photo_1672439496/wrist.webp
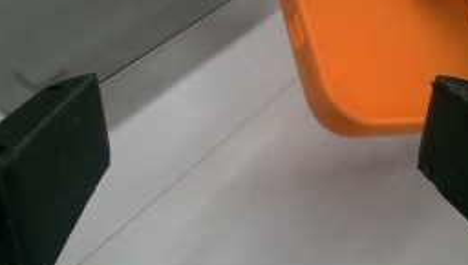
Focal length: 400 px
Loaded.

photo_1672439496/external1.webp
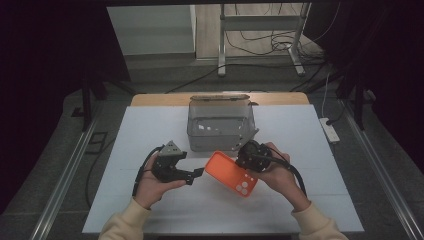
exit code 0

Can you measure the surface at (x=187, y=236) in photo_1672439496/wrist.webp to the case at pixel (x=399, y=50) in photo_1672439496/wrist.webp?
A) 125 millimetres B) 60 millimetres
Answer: A) 125 millimetres
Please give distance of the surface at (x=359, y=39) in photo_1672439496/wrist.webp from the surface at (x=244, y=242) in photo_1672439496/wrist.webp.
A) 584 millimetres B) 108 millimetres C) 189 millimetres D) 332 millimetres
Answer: B) 108 millimetres
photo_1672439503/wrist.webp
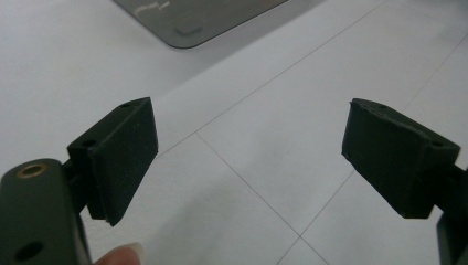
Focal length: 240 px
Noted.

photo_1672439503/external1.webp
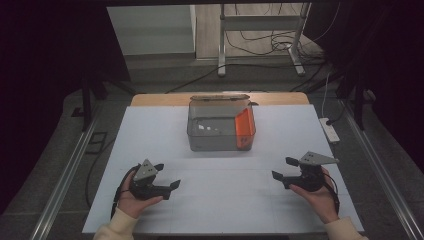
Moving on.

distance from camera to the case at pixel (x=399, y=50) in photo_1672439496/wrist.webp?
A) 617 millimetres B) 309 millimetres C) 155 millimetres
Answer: C) 155 millimetres
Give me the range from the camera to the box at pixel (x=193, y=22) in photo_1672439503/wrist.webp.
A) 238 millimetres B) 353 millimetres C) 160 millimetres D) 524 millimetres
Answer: A) 238 millimetres
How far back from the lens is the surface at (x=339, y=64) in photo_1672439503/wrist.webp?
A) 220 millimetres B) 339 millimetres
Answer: A) 220 millimetres
